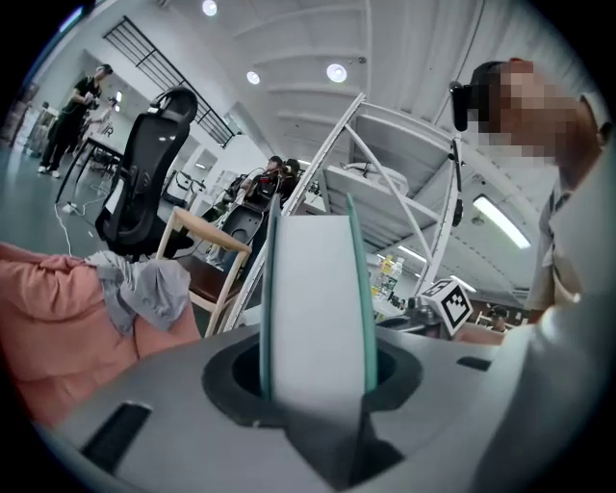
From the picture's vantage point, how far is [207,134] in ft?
12.14

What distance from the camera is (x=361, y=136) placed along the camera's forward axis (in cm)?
76.2

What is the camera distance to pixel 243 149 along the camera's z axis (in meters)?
4.31

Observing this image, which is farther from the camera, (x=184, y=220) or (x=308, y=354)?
(x=184, y=220)

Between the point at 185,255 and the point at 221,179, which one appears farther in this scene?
the point at 221,179

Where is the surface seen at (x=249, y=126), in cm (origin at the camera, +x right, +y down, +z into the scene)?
(-237.2, -478.3, 452.2)

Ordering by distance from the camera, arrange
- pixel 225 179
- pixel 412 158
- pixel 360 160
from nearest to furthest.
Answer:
pixel 412 158
pixel 360 160
pixel 225 179

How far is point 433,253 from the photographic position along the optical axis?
17.30 inches

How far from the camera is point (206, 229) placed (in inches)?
17.33

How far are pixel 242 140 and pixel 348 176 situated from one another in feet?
19.75

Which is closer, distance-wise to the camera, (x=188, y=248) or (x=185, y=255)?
(x=185, y=255)

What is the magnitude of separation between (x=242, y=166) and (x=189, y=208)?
2.22 meters

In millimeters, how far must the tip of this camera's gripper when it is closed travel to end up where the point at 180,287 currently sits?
394

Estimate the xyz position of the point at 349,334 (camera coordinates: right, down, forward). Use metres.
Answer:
(0.023, 0.049, 0.073)

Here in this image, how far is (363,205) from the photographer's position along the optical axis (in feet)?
2.55

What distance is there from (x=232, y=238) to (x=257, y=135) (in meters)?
6.17

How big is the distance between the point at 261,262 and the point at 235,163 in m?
5.21

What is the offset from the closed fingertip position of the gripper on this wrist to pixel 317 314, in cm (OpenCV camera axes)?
(-0.4, -1.5, -3.2)

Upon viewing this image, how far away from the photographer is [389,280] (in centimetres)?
65.6

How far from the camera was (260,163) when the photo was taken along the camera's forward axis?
13.769ft

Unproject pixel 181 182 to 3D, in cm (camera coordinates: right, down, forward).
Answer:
(-397.1, -200.8, 339.9)

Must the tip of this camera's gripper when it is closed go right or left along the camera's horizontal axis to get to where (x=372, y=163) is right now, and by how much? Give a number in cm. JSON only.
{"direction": "right", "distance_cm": 26.0}

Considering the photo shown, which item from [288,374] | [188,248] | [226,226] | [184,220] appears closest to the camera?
[288,374]

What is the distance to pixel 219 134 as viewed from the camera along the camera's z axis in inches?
162.86

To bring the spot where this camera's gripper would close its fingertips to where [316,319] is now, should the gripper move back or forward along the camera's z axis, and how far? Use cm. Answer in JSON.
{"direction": "back", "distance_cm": 3.3}

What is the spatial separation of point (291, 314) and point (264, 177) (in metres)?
1.45

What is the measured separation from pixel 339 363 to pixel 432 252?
0.58 m
